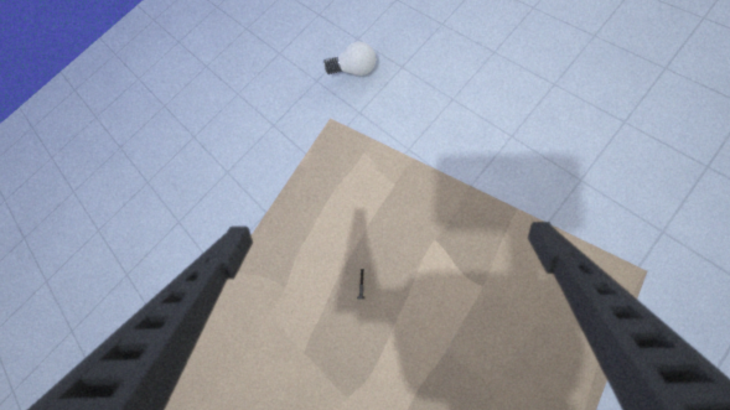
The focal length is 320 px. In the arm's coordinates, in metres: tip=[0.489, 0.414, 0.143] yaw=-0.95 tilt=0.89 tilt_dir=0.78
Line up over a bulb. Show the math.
Bulb: pixel (352, 60)
Spot straight below the gripper: (424, 258)
Error right in the picture ≈ -0.050 m
Error up in the picture ≈ 0.157 m
Picture right, in the arm's axes = (cos(yaw), sin(yaw)) = (cos(-0.95), sin(-0.95)) = (0.582, -0.813)
Picture up, in the arm's axes = (-sin(yaw), cos(yaw)) = (0.813, 0.582)
Move = error right × picture right + error up × picture up = -0.050 × (0.582, -0.813) + 0.157 × (0.813, 0.582) = (0.099, 0.132) m
Target = tip + move = (0.489, 0.414) + (0.099, 0.132) = (0.588, 0.546) m
Distance to move = √(0.099² + 0.132²) = 0.165 m
Lined up before the move (within 0.02 m)? 0.165 ≥ 0.02, so no
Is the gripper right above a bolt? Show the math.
Bolt: pixel (361, 286)
Spot straight below the gripper: (424, 258)
Error right in the picture ≈ -0.044 m
Error up in the picture ≈ -0.017 m
Picture right, in the arm's axes = (cos(yaw), sin(yaw)) = (cos(-0.95), sin(-0.95)) = (0.582, -0.813)
Picture up, in the arm's axes = (-sin(yaw), cos(yaw)) = (0.813, 0.582)
Move = error right × picture right + error up × picture up = -0.044 × (0.582, -0.813) + (-0.017) × (0.813, 0.582) = (-0.039, 0.026) m
Target = tip + move = (0.489, 0.414) + (-0.039, 0.026) = (0.450, 0.440) m
Distance to move = √((-0.039)² + 0.026²) = 0.047 m
Lined up (within 0.02 m)? 0.047 ≥ 0.02, so no
